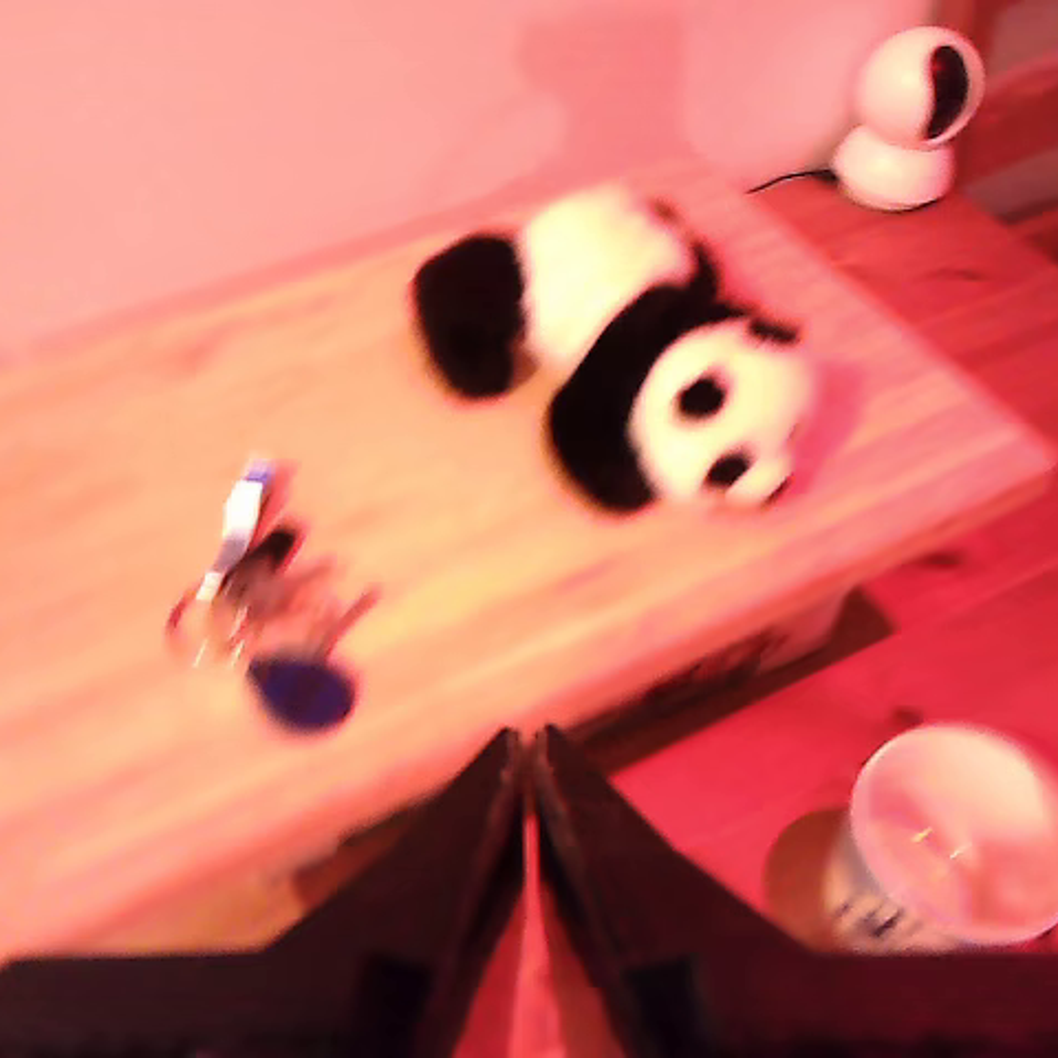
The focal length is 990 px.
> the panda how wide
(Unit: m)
About 0.10 metres
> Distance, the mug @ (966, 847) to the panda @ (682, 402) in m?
About 0.23 metres
